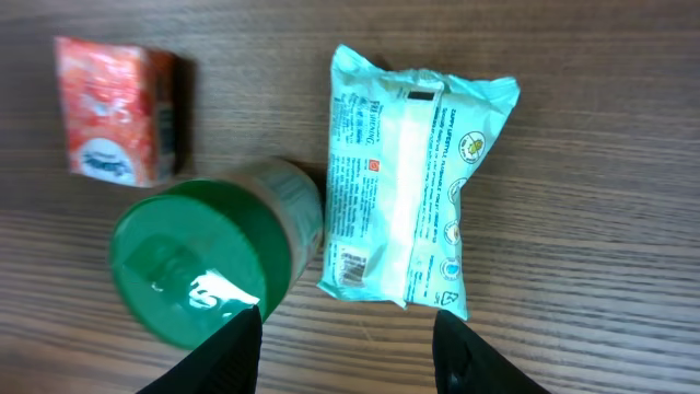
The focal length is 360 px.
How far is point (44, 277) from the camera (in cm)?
26.7
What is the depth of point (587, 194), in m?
0.169
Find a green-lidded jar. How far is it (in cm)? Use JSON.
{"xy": [217, 240], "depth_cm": 12.4}
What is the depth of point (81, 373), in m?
0.288
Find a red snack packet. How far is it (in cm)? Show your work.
Location: (115, 77)
Edges: (114, 45), (116, 182)
Apparent span = √((116 − 114)² + (182 − 45)²) = 137 px
Real span ≈ 7.1 cm
Depth = focal length × real span ÷ apparent span = 360 × 7.1 ÷ 137 = 18.7 cm
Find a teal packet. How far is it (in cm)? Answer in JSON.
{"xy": [419, 118], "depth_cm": 14.4}
